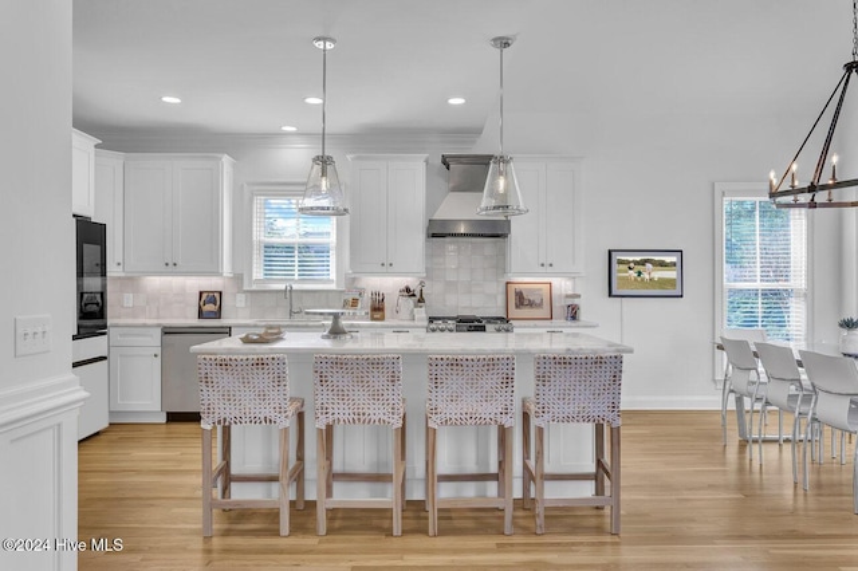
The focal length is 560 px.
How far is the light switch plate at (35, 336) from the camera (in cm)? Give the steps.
Opposite edges: (32, 315), (32, 355)
Physical size ≈ 12.0 cm
Size in pixels = 355 − 315 = 40 px
Distance = focal length × physical size ÷ size in pixels = 560 × 12.0 ÷ 40 = 168.0 cm
